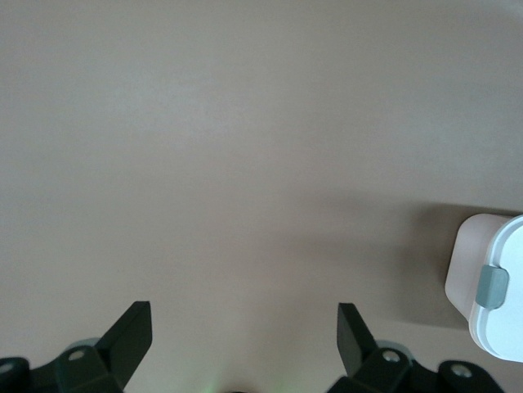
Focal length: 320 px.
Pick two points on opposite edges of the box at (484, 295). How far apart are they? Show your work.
True span ≈ 22.8 cm
Endpoints: (484, 214), (484, 349)
Span in the image = 349 − 214 = 135 px
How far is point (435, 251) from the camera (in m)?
0.638
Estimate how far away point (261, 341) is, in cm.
68.2
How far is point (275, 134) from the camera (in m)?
0.612
